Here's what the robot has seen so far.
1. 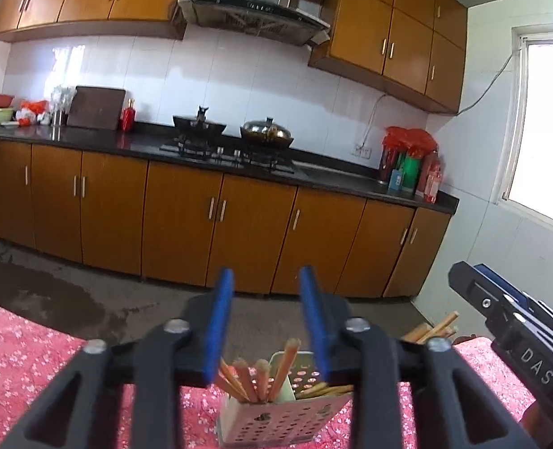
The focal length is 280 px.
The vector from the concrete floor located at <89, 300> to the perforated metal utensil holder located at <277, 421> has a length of 4.6 feet.
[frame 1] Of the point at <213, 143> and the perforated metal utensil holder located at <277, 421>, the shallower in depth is the perforated metal utensil holder located at <277, 421>.
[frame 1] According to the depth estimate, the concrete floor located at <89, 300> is 3.9 feet from the camera.
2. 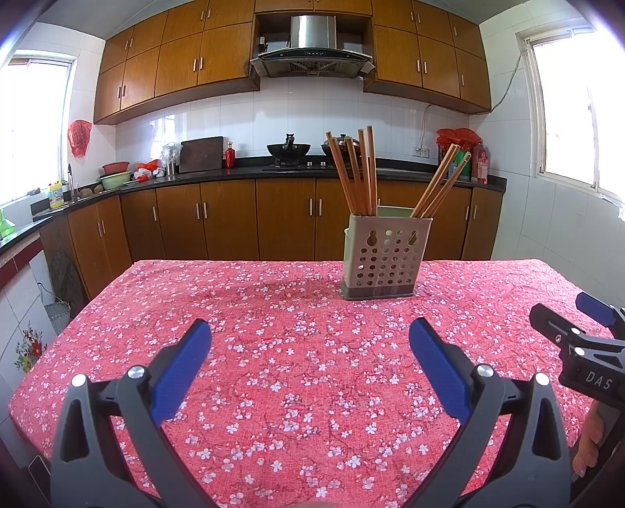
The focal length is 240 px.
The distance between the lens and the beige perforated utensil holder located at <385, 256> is 1.2 feet.
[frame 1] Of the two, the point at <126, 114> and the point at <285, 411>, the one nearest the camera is the point at <285, 411>.
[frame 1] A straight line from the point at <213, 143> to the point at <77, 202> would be 2.8 feet long.
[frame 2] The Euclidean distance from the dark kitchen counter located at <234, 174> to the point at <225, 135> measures 2.4 feet.
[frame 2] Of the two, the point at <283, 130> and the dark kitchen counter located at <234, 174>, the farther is the point at <283, 130>.
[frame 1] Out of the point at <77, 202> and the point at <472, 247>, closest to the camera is the point at <77, 202>.
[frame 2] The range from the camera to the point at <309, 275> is 1.5 feet.
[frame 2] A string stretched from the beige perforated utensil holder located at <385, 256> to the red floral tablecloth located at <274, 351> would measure 0.7 feet.
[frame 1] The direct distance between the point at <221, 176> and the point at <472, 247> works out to 5.4 feet.
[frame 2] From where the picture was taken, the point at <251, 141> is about 6.1 feet away.
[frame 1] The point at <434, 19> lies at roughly 4.4 feet from the camera.
